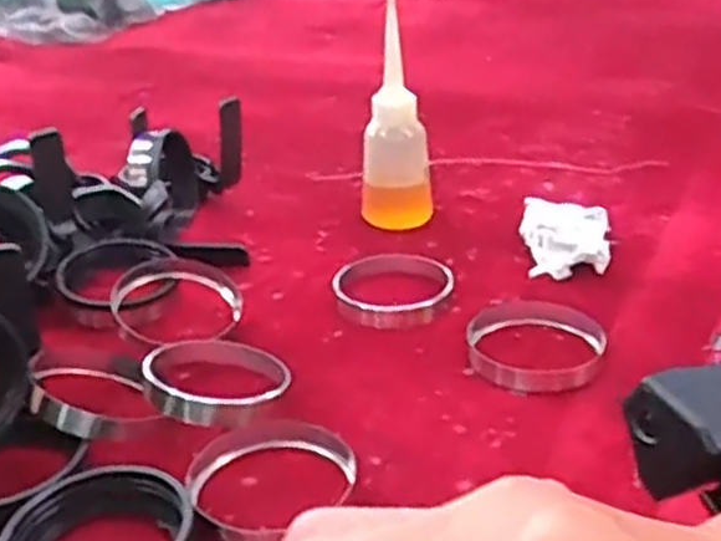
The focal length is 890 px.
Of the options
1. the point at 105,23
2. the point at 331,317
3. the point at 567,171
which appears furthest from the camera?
the point at 105,23

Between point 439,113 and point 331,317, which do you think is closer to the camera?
point 331,317

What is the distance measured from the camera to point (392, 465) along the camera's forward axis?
402 mm

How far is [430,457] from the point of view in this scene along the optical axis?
40.7 centimetres

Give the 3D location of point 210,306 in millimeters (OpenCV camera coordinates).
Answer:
(-91, 22, 543)

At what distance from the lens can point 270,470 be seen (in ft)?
1.32

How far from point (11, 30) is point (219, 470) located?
115.0 centimetres

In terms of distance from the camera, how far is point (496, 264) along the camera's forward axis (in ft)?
1.92

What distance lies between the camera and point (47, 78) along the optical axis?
1169 mm

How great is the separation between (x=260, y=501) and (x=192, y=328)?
0.18 metres

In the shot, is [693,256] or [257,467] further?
[693,256]

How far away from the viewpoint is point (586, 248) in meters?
0.56

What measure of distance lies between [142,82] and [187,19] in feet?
1.31

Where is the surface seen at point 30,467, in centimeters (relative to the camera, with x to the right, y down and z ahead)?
(-14.9, 8.9, 40.6)

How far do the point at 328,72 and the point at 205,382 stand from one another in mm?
720

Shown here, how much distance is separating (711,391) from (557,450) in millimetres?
175

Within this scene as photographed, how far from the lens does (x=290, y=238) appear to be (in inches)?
25.81

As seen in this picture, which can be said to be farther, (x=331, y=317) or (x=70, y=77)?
(x=70, y=77)

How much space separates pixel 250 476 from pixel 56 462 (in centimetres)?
8.8

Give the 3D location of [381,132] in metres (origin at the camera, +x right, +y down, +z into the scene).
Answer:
(0.015, -0.101, 0.650)

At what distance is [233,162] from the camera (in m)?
0.68

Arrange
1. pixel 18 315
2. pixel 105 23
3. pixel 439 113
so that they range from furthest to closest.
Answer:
pixel 105 23 → pixel 439 113 → pixel 18 315

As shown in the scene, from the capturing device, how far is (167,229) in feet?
2.05
